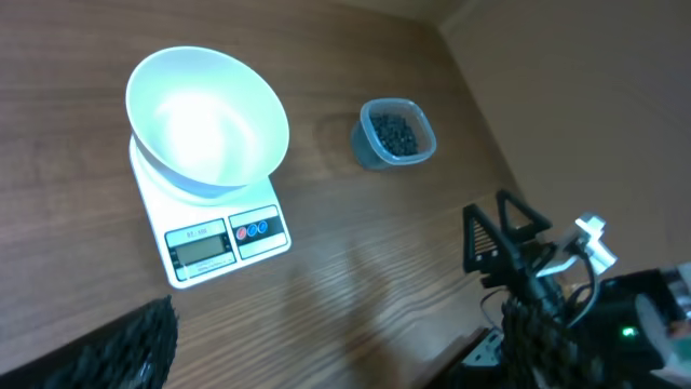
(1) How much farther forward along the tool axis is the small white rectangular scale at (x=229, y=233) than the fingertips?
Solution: 28.0 cm
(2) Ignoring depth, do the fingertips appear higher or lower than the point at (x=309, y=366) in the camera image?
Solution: Higher
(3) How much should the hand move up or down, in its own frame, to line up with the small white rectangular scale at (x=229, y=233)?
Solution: Down 15.1 cm
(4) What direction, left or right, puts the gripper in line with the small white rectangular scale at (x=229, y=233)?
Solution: Left
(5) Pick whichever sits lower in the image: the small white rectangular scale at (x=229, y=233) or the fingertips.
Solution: The fingertips
